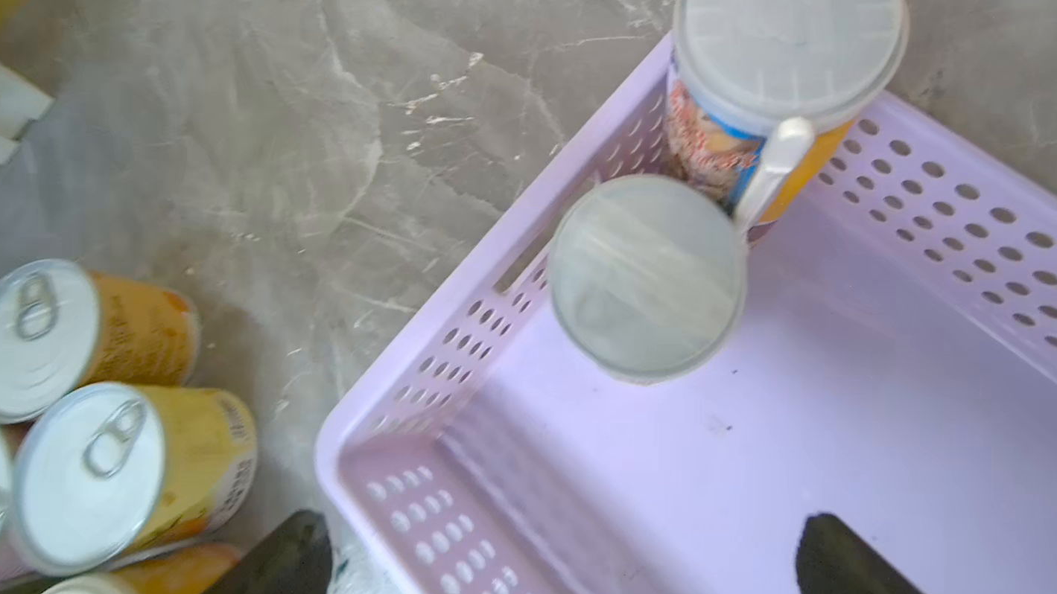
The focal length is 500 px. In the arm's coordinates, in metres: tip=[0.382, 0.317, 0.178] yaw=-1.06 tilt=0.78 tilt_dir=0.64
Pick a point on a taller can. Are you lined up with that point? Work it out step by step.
Taller can: at (786, 27)
Where the gripper would land if lowered vertically: (594, 470)
Offset right in the image ≈ 0.064 m
Offset up in the image ≈ 0.122 m
Image right, in the arm's axes = (cos(yaw), sin(yaw)) = (cos(-1.06), sin(-1.06)) = (0.489, -0.872)
Image up, in the arm's axes = (-sin(yaw), cos(yaw)) = (0.872, 0.489)
Move = offset right · image right + offset up · image up = 0.064 · (0.489, -0.872) + 0.122 · (0.872, 0.489) = (0.138, 0.004) m
New position = tip + move = (0.382, 0.317) + (0.138, 0.004) = (0.520, 0.321) m
Distance to move = √(0.138² + 0.004²) = 0.138 m
Lined up (within 0.02 m)? 0.138 ≥ 0.02, so no
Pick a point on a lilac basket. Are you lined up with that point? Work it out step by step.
Lilac basket: at (830, 422)
Where the gripper would land if lowered vertically: (594, 470)
Offset right in the image ≈ 0.115 m
Offset up in the image ≈ 0.023 m
Image right, in the arm's axes = (cos(yaw), sin(yaw)) = (cos(-1.06), sin(-1.06)) = (0.489, -0.872)
Image up, in the arm's axes = (-sin(yaw), cos(yaw)) = (0.872, 0.489)
Move = offset right · image right + offset up · image up = 0.115 · (0.489, -0.872) + 0.023 · (0.872, 0.489) = (0.076, -0.089) m
New position = tip + move = (0.382, 0.317) + (0.076, -0.089) = (0.458, 0.228) m
Distance to move = √(0.076² + (-0.089)²) = 0.117 m
Lined up (within 0.02 m)? 0.117 ≥ 0.02, so no
